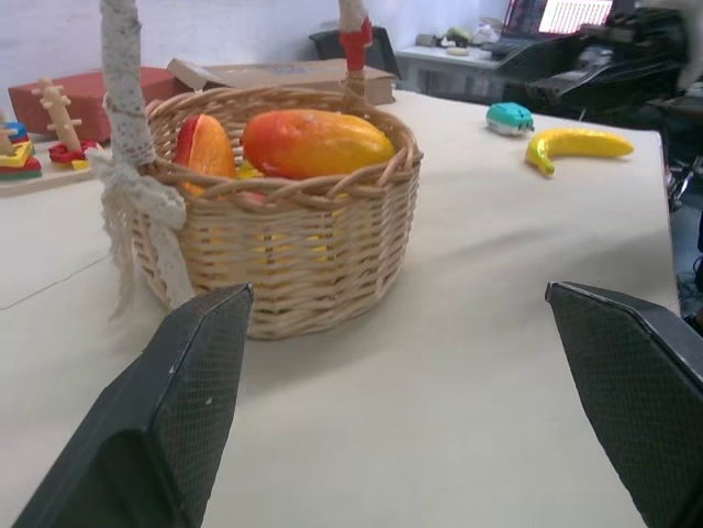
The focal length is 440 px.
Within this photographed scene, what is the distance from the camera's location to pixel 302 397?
0.22 meters

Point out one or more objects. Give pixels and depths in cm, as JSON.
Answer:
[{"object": "banana", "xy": [577, 144], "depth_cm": 56.0}]

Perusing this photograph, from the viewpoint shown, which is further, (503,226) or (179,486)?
(503,226)

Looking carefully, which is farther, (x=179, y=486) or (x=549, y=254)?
(x=549, y=254)

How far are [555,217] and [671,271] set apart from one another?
0.10 m

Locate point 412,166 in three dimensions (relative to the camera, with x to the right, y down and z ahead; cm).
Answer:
(3.7, -6.1, 26.4)

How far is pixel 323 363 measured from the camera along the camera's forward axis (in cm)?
24.3

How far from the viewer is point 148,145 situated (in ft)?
0.67

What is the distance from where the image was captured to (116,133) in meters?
0.20

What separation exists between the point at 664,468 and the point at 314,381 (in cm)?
18.3

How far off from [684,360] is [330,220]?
0.17 m

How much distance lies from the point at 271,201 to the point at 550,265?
0.777 feet

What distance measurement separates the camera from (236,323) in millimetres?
91

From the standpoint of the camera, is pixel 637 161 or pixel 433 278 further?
pixel 637 161

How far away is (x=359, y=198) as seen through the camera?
221 millimetres

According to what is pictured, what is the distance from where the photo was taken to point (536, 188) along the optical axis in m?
0.47

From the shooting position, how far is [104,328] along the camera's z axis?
0.26 meters

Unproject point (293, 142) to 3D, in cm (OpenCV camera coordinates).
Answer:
(-4.1, -8.8, 30.9)
